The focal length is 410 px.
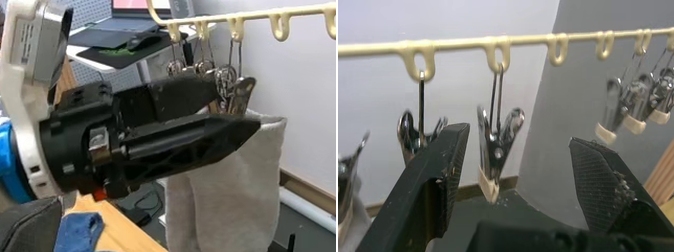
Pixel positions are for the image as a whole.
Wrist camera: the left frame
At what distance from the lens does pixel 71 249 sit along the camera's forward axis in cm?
45.7

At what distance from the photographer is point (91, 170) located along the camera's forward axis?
214 mm

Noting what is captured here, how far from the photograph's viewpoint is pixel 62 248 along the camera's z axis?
18.44 inches

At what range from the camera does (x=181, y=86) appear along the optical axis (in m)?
0.266

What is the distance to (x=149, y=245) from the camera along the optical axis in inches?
17.71

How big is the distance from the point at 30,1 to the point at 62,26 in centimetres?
1.9

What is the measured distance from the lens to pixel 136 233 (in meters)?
0.474

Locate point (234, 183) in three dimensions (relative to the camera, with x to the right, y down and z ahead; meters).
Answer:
(0.050, 0.044, 0.306)

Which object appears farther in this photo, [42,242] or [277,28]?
[277,28]

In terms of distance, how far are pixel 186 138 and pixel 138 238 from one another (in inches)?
11.47

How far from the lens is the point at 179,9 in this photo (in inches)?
50.45

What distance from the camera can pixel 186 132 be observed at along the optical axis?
20.8cm

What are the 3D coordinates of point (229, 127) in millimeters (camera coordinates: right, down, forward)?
(31, 1, 206)

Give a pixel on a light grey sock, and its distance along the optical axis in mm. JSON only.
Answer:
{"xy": [226, 201], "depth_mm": 318}

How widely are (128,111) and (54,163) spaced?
67mm

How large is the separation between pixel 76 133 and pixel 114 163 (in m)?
0.027
